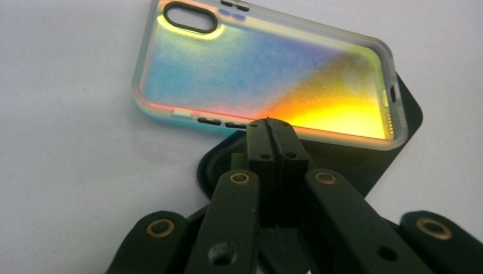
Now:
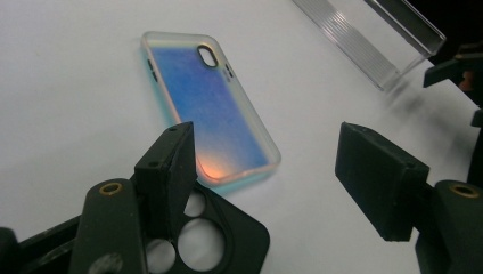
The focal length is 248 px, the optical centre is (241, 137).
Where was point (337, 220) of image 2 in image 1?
[470, 144]
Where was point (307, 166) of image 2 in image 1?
[457, 88]
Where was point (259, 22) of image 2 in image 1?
out of view
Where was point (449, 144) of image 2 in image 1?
out of view
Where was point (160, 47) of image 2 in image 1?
out of view
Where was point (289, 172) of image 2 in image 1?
[441, 86]
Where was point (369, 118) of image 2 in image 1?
out of view
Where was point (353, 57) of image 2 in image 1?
out of view
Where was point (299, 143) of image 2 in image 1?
[455, 66]
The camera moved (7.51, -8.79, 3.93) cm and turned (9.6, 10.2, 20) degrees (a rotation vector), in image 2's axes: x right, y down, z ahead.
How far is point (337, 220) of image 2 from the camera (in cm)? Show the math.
In image 1: (470, 144)
Lens distortion: small
Without the rotation = (470, 144) rotated by (-9.6, -10.2, -20) degrees = (396, 120)
Disparity in y = 120 - 220 = -100 px
Pixels from centre = 120 - 137 = -17 px
Depth = (focal length * move down - pixels from centre * move ahead) / disparity = (248 * (-8.79) - (-17) * 3.93) / (-100) = (-2179.92 - (-66.81)) / (-100) = -2113.11 / (-100) = 21.1 cm
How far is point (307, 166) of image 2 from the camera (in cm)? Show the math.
In image 1: (457, 88)
Lens distortion: small
Without the rotation = (457, 88) rotated by (-9.6, -10.2, -20) degrees = (366, 79)
Disparity in y = 79 - 166 = -87 px
Pixels from centre = 79 - 137 = -58 px
Depth = (focal length * move down - pixels from centre * move ahead) / disparity = (248 * (-8.79) - (-58) * 3.93) / (-87) = (-2179.92 - (-227.94)) / (-87) = -1951.98 / (-87) = 22.4 cm
